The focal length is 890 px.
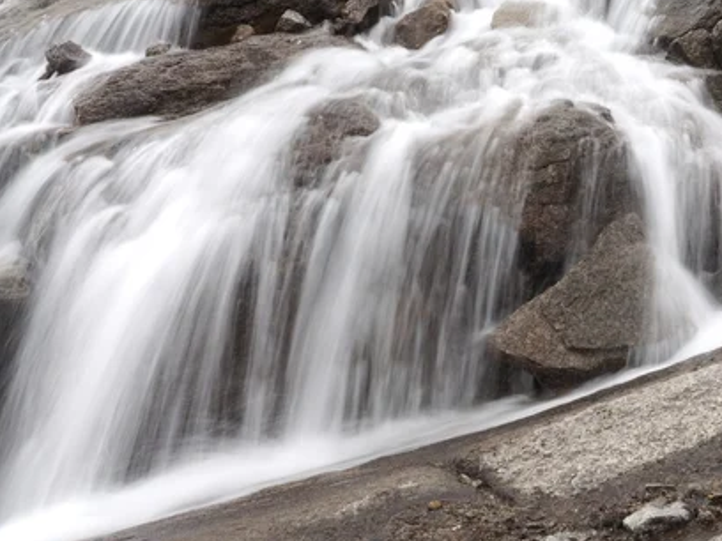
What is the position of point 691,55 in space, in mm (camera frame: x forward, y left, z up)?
(10511, -3945, 2569)

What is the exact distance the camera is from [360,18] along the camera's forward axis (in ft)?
41.1

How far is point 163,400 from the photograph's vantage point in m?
6.86

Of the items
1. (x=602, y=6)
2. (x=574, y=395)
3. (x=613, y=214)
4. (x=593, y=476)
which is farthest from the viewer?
(x=602, y=6)

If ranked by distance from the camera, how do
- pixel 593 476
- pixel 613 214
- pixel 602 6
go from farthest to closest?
1. pixel 602 6
2. pixel 613 214
3. pixel 593 476

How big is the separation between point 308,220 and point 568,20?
6633 mm

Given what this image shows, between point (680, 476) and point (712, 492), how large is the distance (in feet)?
0.68

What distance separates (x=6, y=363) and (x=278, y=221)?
2.52m

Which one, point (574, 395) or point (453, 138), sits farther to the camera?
point (453, 138)

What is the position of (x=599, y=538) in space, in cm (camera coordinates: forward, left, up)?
(383, -102, -114)

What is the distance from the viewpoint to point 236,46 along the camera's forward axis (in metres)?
11.6

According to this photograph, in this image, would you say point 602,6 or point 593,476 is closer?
point 593,476

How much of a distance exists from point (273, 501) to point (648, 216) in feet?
13.6

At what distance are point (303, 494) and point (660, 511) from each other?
86.1 inches

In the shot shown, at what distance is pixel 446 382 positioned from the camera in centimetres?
673

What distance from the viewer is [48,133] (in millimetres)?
10419

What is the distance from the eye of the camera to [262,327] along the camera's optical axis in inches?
282

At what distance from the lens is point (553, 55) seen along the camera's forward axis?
10872 mm

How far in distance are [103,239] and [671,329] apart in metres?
5.03

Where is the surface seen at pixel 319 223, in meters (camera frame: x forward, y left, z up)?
(7.77, 0.36, 0.41)

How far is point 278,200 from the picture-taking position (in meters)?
8.15

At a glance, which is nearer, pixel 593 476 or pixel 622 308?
pixel 593 476

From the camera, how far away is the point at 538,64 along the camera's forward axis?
10.8 m
